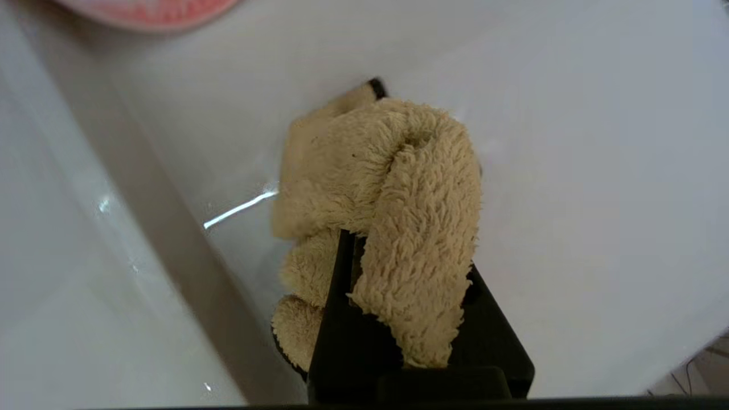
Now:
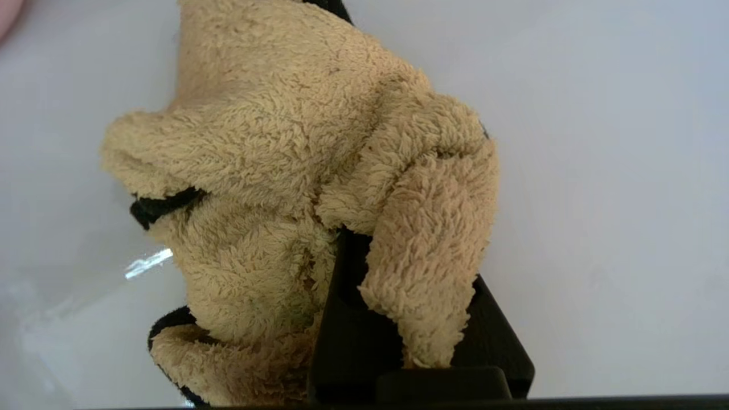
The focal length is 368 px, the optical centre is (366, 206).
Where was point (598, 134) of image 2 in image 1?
[572, 87]
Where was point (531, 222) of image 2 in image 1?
[533, 137]
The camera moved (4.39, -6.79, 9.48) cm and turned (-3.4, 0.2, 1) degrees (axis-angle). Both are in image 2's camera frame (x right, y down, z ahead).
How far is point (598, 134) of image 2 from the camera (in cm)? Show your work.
Same point in image 1: (572, 87)
Lens distortion: small
Corrected for the turn = (572, 87) rotated by (3.4, -0.2, -1) degrees = (572, 59)
Shift in y = 59 − 134 = -75 px
Pixels from centre = 59 − 206 = -147 px
Depth = (focal length × move down − pixels from centre × move ahead) ÷ shift = (368 × (-6.79) − (-147) × 9.48) ÷ (-75) = (-2498.72 − (-1393.56)) ÷ (-75) = -1105.16 ÷ (-75) = 14.7 cm
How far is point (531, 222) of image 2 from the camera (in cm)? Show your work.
Same point in image 1: (533, 137)
Lens distortion: small
Corrected for the turn = (533, 137) rotated by (3.4, -0.2, -1) degrees = (532, 111)
Shift in y = 111 − 222 = -111 px
Pixels from centre = 111 − 206 = -95 px
Depth = (focal length × move down − pixels from centre × move ahead) ÷ shift = (368 × (-6.79) − (-95) × 9.48) ÷ (-111) = (-2498.72 − (-900.6)) ÷ (-111) = -1598.12 ÷ (-111) = 14.4 cm
